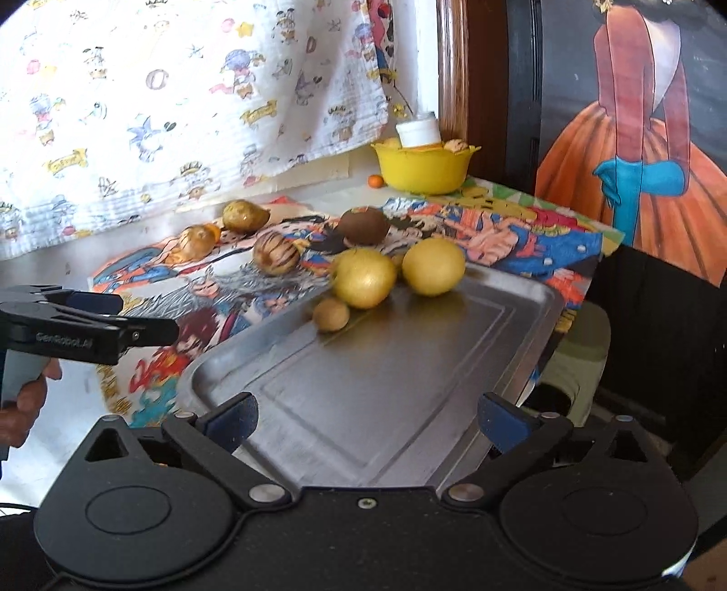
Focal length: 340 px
The estimated depth of the yellow bowl from the camera is 58.1 centimetres.
Looking through the camera, the yellow pear-like fruit at column 432, row 265 is about 30.4 centimetres away.
The span of the yellow pear-like fruit at column 432, row 265 from edge to edge is 6.1 centimetres.
A string stretched from the cartoon-print cloth at column 137, row 109 to the yellow pear-like fruit at column 432, row 265 would measure 44.2 centimetres.
